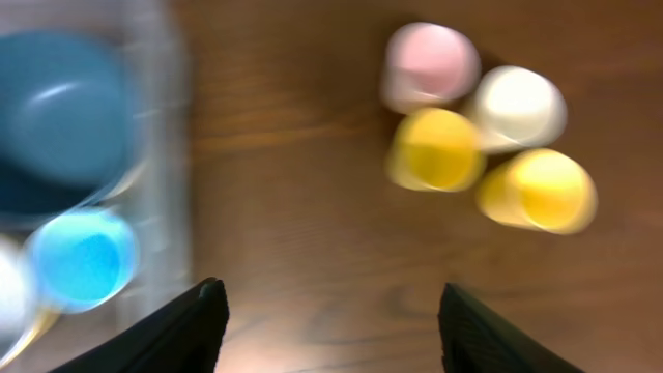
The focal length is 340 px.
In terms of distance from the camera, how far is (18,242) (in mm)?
329

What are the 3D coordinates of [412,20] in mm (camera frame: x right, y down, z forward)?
(108, -210, 426)

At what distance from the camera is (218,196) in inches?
14.86

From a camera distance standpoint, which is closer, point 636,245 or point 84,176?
point 84,176

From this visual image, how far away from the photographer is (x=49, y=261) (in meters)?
0.261

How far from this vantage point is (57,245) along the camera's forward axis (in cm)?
26.3

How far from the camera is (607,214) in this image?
0.401m

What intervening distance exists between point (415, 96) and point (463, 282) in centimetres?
21.3

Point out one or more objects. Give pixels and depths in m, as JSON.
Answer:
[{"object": "blue bowl", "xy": [62, 114], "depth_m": 0.348}]

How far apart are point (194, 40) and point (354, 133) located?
22.4 cm

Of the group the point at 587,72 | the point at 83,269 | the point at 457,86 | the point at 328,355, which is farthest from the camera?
the point at 587,72

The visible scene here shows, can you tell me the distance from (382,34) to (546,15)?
223 millimetres

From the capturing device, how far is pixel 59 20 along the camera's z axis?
396 mm

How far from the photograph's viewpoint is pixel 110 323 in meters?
0.349

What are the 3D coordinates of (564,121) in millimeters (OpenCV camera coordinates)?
(295, -79, 417)

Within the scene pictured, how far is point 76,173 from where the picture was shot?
34.4 centimetres

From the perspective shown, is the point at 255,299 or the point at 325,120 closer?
the point at 255,299

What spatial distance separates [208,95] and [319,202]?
7.15 inches
